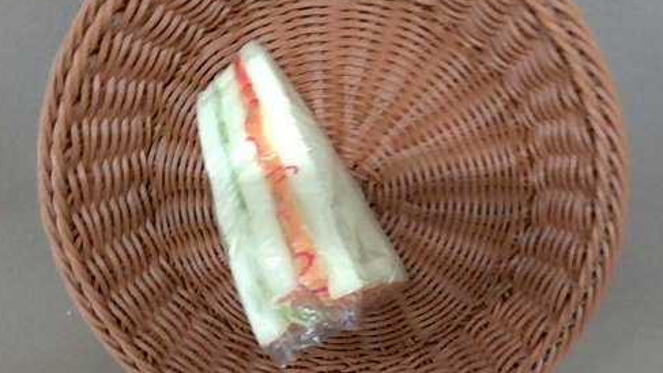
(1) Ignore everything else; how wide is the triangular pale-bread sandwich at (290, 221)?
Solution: Approx. 6.0 cm.
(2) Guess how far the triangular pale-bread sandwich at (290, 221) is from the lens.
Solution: Approx. 20.7 cm.
